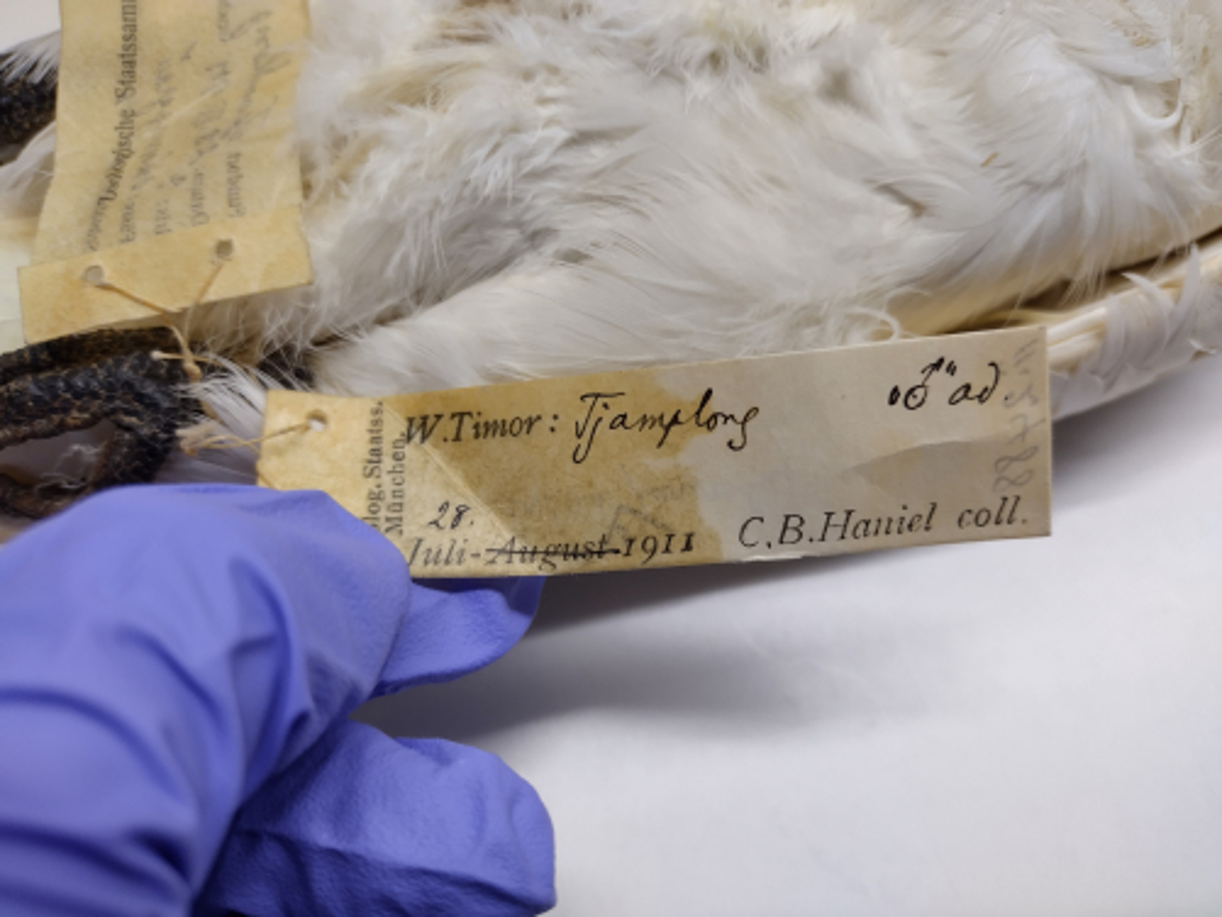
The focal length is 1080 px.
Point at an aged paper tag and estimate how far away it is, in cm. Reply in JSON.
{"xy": [691, 462], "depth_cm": 10.2}
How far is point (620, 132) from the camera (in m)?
0.112
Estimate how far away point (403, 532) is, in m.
0.104
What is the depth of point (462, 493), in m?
0.105
